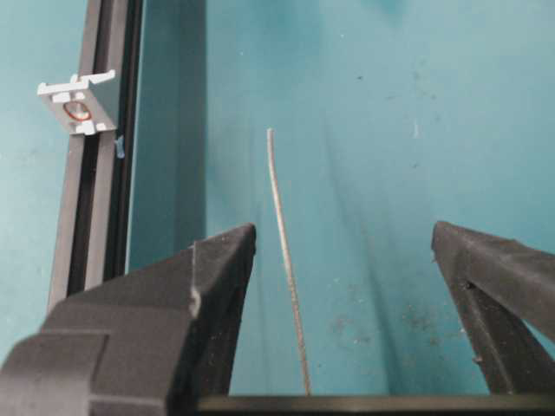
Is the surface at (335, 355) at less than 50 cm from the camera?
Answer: Yes
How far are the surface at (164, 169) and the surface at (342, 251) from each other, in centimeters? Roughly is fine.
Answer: 9 cm
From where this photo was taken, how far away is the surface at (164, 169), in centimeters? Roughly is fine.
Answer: 26 cm
